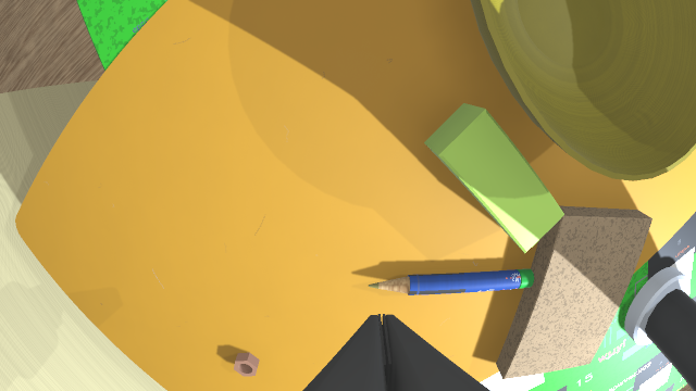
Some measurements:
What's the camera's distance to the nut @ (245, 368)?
Roughly 26.5 centimeters from the viewpoint.
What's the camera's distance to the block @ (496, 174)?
Roughly 17.6 centimeters from the viewpoint.
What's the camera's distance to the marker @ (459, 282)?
Roughly 22.7 centimeters from the viewpoint.
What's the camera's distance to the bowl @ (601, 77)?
Roughly 18.5 centimeters from the viewpoint.
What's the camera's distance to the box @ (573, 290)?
Roughly 22.4 centimeters from the viewpoint.
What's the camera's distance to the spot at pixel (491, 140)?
Roughly 17.0 centimeters from the viewpoint.
